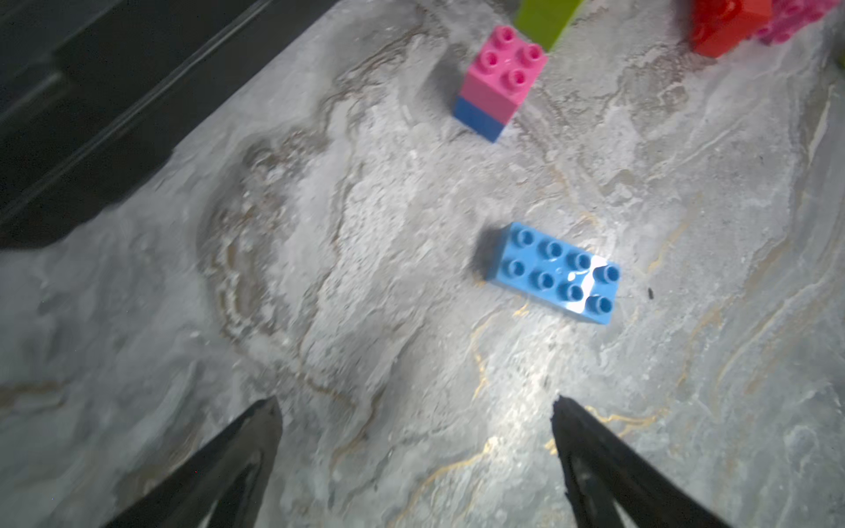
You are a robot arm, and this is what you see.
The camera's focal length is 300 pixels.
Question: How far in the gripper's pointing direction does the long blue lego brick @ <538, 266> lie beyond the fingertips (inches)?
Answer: 2.8 in.

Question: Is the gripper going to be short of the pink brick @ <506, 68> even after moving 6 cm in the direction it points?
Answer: Yes.

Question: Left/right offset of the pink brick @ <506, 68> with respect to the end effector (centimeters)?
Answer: 4.5 cm to the right.

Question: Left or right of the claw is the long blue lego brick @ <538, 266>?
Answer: Right.

